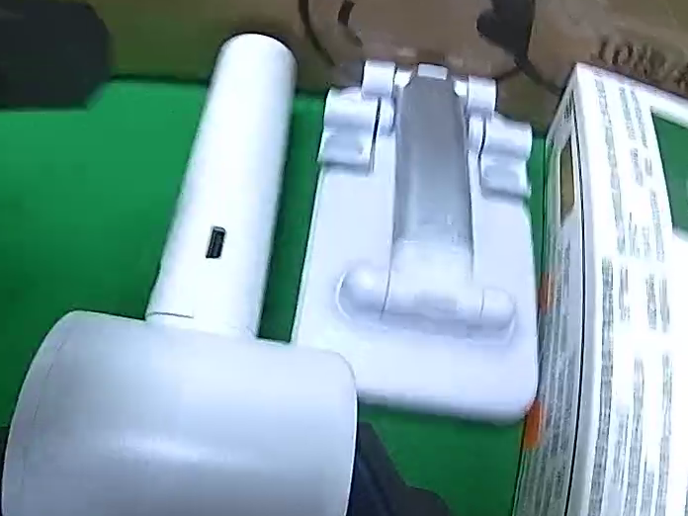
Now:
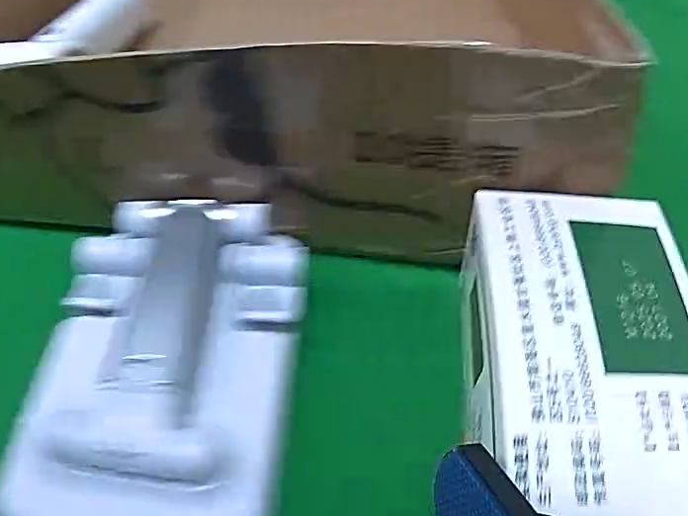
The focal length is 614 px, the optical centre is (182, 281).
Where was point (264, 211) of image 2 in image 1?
[491, 87]
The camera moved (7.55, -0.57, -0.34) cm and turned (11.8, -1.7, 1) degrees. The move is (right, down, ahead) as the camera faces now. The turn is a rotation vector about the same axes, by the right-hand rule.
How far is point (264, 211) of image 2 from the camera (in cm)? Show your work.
In image 1: (491, 87)
Lens distortion: too large to triangulate
Estimated depth ≈ 17.8 cm
